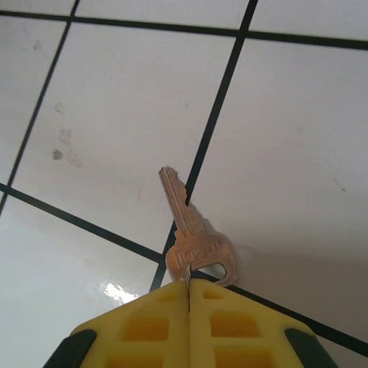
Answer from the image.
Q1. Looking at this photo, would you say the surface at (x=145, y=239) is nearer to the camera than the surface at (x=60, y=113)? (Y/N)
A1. Y

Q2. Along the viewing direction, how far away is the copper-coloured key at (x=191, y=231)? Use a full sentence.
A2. The copper-coloured key at (x=191, y=231) is at a depth of 117 mm.

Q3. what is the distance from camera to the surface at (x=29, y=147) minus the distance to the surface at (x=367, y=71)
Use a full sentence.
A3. Relative to the surface at (x=367, y=71), the surface at (x=29, y=147) is further back by 53 mm.

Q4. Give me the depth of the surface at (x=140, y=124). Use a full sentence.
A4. The surface at (x=140, y=124) sits 138 mm from the camera.

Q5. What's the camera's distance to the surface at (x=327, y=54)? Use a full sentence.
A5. Looking through the camera, the surface at (x=327, y=54) is about 114 mm away.

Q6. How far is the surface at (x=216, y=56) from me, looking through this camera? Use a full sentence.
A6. Measured from the camera, the surface at (x=216, y=56) is 130 mm away.

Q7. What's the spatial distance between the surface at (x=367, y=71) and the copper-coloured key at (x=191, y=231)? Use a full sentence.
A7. As the crow flies, the surface at (x=367, y=71) to the copper-coloured key at (x=191, y=231) is 86 mm.

